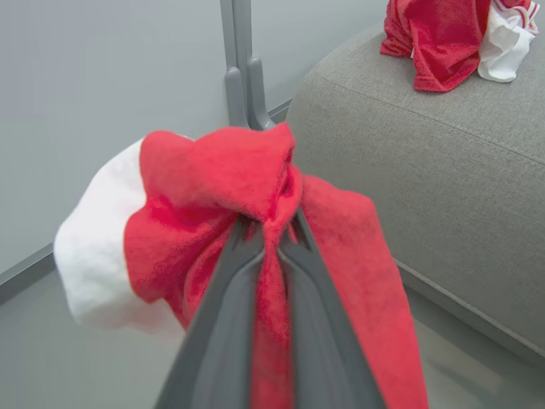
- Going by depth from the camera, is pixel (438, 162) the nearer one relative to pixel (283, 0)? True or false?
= True
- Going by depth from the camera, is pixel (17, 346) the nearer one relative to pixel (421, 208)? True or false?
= False
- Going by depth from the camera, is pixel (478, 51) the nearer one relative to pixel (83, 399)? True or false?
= True
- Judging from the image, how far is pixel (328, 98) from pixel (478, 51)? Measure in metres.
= 0.184
